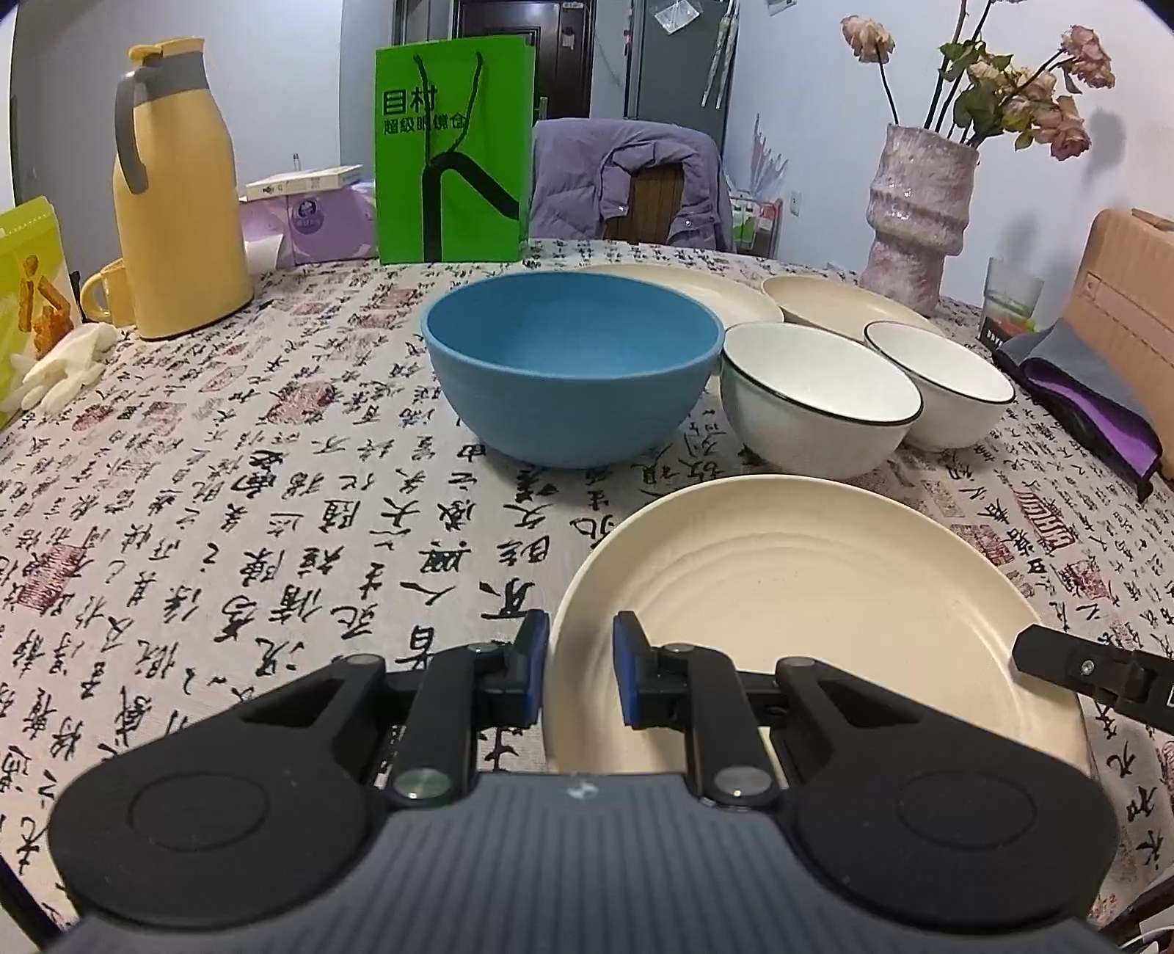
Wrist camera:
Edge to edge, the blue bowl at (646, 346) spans twelve centimetres.
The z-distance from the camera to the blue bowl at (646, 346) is thirty-one centimetres.
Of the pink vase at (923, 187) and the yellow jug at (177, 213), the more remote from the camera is the pink vase.
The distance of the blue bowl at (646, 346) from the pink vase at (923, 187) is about forty-nine centimetres.
